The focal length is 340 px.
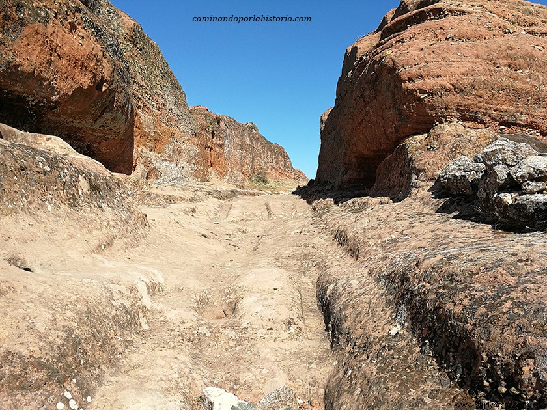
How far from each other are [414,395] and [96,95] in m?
12.6

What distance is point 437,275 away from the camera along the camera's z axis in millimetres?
3691

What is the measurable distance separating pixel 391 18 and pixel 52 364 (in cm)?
1661

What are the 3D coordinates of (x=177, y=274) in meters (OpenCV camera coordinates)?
(-1.82, 1.33, 6.54)

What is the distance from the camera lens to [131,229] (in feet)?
25.0

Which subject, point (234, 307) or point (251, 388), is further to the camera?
point (234, 307)

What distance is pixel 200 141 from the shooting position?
87.8 ft

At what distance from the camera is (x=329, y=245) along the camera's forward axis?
796cm

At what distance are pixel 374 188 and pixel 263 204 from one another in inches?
301

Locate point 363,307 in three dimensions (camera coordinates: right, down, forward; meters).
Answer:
(1.15, 1.31, 4.41)

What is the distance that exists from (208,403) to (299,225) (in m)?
8.02

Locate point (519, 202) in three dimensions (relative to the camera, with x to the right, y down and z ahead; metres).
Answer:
(3.19, -0.04, 4.46)

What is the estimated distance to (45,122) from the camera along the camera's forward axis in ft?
35.4

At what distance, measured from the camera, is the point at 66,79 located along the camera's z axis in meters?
10.1

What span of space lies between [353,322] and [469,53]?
846 cm

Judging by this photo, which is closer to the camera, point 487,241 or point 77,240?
point 487,241

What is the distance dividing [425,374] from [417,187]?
236 inches

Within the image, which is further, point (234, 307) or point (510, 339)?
point (234, 307)

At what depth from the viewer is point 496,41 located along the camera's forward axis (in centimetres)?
918

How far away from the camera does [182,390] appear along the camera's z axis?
3.37 m

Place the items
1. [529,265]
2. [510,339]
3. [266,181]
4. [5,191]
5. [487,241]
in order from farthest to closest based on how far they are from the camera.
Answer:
[266,181] → [5,191] → [487,241] → [529,265] → [510,339]

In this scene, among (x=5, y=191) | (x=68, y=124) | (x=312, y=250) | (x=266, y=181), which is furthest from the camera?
(x=266, y=181)

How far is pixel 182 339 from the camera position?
14.2 ft
